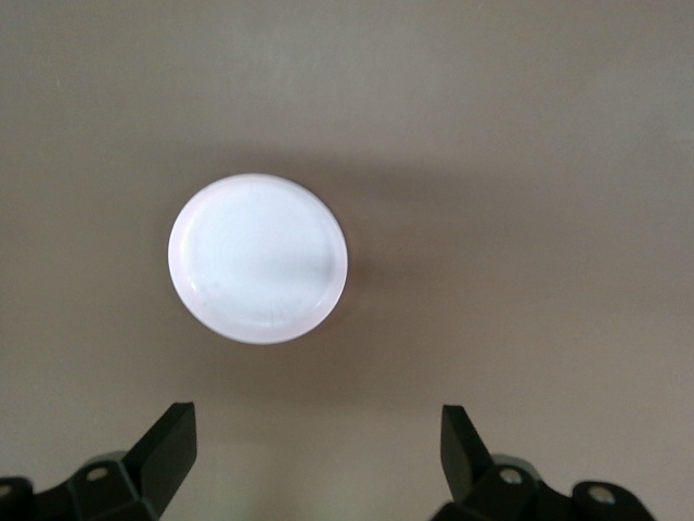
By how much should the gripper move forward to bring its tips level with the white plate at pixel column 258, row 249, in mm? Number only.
293
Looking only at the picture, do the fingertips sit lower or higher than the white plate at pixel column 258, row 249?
lower
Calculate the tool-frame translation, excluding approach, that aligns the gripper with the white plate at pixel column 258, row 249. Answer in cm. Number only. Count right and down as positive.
(-8, -4)
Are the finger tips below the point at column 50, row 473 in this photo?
no
